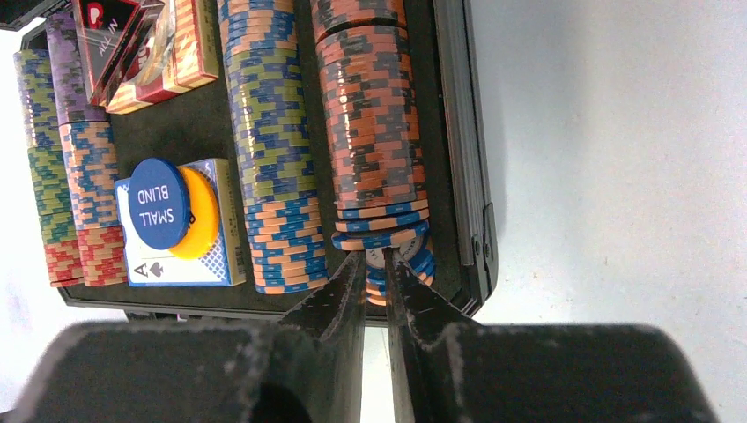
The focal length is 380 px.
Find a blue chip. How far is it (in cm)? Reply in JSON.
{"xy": [159, 194], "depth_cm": 19.6}
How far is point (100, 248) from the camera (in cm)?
23.8
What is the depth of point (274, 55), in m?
0.162
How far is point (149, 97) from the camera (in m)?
0.209
